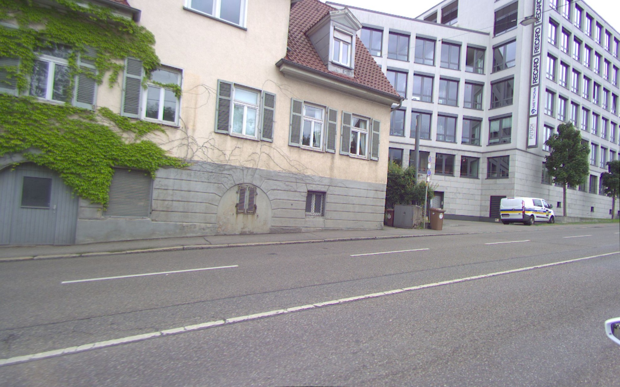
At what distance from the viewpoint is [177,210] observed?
10.4 metres

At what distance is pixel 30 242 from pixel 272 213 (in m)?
7.07

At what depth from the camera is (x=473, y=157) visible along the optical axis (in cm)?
3214

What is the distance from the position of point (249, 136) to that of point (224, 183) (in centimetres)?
187

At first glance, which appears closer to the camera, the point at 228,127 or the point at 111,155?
the point at 111,155

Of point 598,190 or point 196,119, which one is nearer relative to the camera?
point 196,119

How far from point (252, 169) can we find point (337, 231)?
4.21 meters

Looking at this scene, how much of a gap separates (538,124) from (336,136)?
2727 cm

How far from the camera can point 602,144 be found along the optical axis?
1527 inches

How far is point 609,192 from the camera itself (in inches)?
1347

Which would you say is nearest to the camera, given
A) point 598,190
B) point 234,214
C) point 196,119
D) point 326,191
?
point 196,119

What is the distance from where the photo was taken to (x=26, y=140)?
27.6ft

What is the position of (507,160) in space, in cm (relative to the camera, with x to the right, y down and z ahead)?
(1771, -306, 2890)

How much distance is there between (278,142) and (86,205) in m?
6.43

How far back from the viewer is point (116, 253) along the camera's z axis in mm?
8010

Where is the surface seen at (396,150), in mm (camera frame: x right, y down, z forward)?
(8455, -4449, 32134)

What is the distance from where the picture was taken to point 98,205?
933cm

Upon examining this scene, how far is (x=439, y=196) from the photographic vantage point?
30.7 m

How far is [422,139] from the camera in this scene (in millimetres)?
29909

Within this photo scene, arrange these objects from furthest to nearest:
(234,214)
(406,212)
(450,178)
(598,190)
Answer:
(598,190), (450,178), (406,212), (234,214)

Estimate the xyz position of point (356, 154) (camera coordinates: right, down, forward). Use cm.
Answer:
(199, -180, 1431)

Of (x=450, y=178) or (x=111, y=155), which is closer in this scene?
(x=111, y=155)

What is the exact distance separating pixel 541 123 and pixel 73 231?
3761 centimetres
